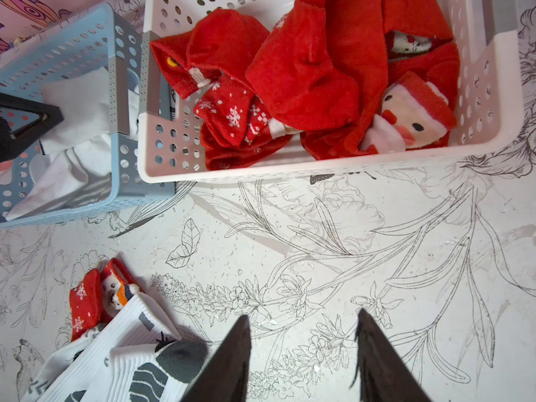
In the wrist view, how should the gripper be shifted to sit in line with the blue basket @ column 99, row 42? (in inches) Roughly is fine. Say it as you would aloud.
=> left: eleven inches; up: four inches
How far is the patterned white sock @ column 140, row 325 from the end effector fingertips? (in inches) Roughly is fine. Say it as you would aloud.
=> twelve inches
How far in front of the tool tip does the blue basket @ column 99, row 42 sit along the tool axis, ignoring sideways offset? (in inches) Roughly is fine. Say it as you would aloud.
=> twelve inches
